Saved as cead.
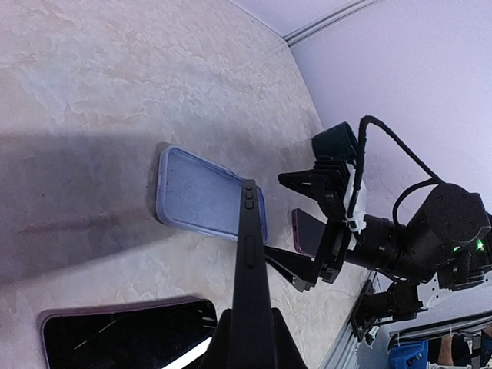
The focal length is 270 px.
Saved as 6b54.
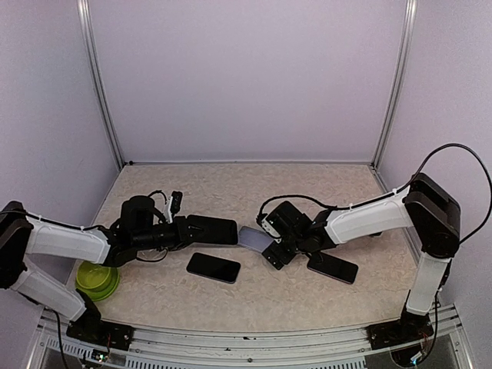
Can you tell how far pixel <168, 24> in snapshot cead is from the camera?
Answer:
approx. 0.309 m
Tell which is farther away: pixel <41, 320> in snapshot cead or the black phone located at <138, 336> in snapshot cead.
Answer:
the black phone located at <138, 336> in snapshot cead
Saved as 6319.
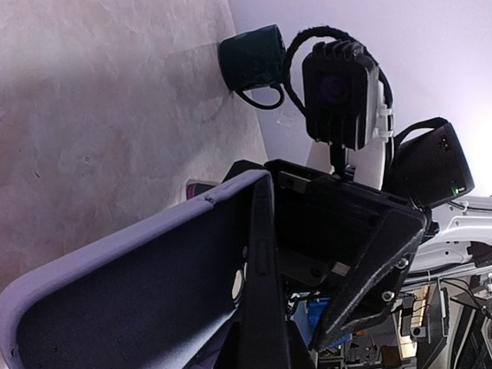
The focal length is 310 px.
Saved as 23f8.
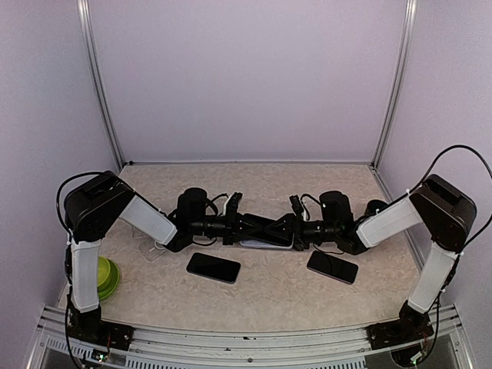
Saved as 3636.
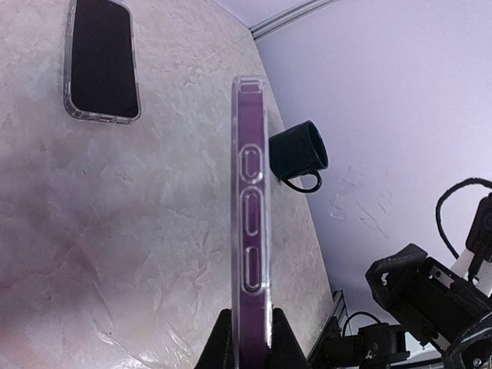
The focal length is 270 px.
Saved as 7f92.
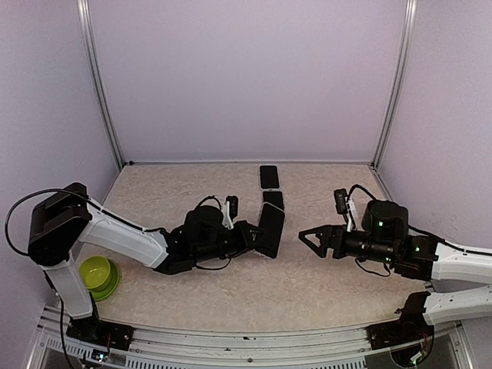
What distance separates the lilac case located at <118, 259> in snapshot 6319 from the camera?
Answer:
approx. 0.081 m
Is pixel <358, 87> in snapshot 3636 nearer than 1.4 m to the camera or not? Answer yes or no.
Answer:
yes
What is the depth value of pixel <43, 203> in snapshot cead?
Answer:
approx. 0.145 m
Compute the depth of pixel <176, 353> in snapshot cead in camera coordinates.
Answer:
approx. 0.177 m
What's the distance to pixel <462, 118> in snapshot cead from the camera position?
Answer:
approx. 0.546 m
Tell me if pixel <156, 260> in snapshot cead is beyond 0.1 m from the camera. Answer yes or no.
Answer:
yes
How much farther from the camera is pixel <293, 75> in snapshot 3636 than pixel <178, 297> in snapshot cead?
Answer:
0.449 m
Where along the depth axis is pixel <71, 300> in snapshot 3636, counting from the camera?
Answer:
approx. 0.141 m
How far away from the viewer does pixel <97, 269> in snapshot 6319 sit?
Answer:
approx. 0.073 m
